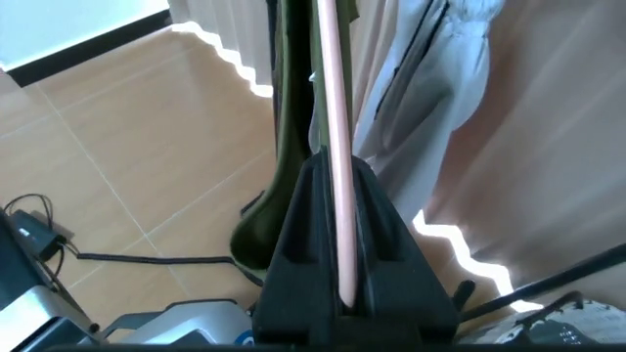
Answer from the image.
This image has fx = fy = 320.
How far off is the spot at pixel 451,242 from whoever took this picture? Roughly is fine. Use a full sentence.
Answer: The z-distance from the camera to the spot at pixel 451,242 is 44 inches.
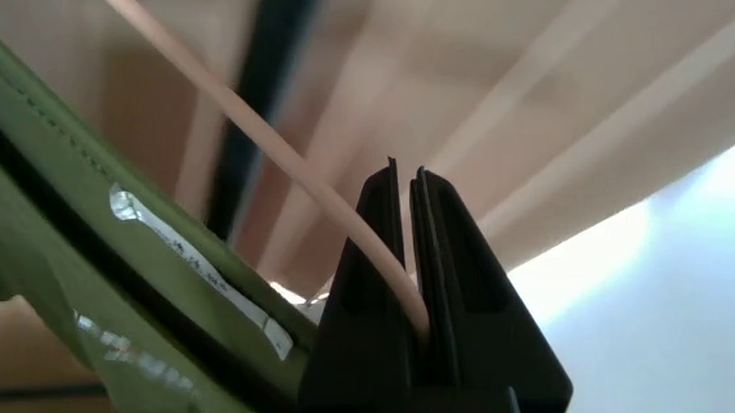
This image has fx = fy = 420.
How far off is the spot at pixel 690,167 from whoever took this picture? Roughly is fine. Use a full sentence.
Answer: The z-distance from the camera to the spot at pixel 690,167 is 24 inches.
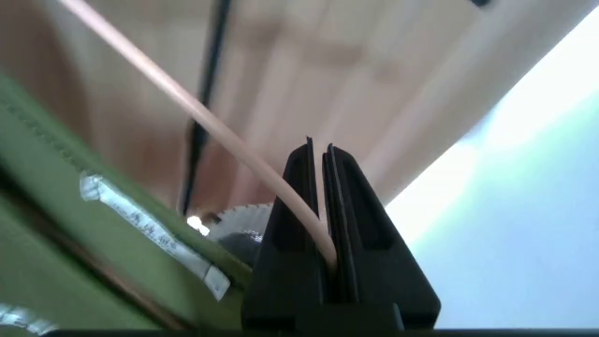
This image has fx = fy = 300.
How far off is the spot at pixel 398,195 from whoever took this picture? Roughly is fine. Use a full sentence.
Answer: The z-distance from the camera to the spot at pixel 398,195 is 40 inches.
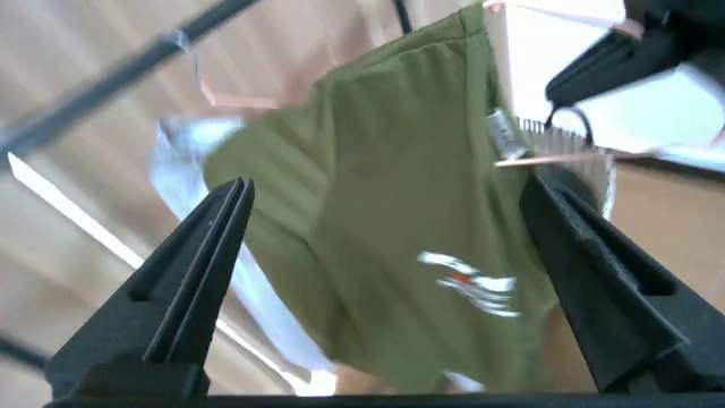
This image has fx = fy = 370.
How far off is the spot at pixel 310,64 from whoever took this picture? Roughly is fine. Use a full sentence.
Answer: The z-distance from the camera to the spot at pixel 310,64 is 30 inches.
